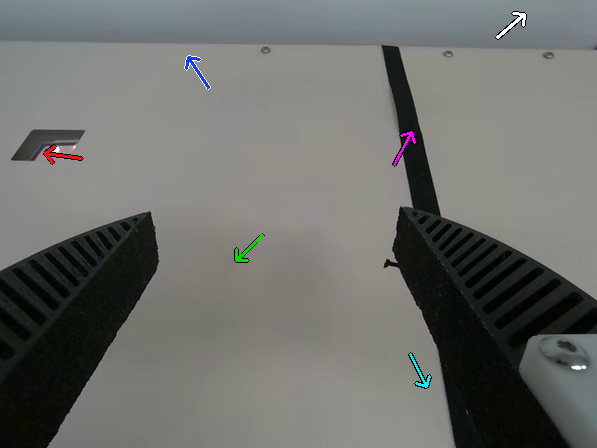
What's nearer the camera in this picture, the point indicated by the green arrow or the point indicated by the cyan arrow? point indicated by the cyan arrow
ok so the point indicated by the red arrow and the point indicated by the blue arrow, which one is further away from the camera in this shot point indicated by the blue arrow
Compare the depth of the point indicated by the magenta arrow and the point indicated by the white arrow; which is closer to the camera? point indicated by the magenta arrow
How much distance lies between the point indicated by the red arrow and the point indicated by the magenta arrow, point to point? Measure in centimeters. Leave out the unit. 40.0
